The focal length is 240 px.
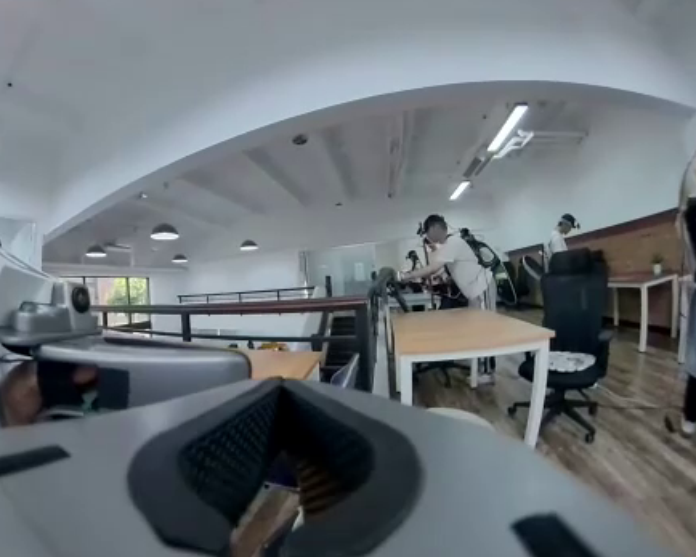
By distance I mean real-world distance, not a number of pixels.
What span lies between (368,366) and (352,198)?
535.1cm

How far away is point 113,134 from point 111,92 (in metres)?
0.640

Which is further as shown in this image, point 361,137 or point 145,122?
point 361,137

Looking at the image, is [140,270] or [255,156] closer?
[255,156]

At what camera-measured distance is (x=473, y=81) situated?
1.061 meters

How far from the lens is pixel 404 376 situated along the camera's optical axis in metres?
1.102

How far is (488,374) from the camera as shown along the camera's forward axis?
2127 millimetres

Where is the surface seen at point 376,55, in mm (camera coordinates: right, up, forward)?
(232, 1295, 1135)

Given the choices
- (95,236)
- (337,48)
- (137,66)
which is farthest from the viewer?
(95,236)

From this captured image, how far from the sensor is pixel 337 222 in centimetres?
610.3

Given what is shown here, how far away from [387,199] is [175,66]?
5.265 metres

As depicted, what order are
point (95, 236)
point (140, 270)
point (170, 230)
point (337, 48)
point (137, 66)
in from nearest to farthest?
point (337, 48) < point (137, 66) < point (170, 230) < point (95, 236) < point (140, 270)

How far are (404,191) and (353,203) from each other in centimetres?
130.7

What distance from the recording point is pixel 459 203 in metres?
5.762

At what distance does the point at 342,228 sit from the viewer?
6094 millimetres

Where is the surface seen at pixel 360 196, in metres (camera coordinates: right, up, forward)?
(0.341, 2.032, 5.935)

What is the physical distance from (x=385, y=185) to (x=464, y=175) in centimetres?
182.9

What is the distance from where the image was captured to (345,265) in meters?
6.111

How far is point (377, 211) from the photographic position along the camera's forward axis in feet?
19.782

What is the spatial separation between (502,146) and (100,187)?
4.938 m

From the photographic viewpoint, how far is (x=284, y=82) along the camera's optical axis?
47.82 inches

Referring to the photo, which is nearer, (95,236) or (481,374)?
(481,374)

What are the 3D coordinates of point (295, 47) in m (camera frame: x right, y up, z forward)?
(-0.266, 1.540, 1.203)
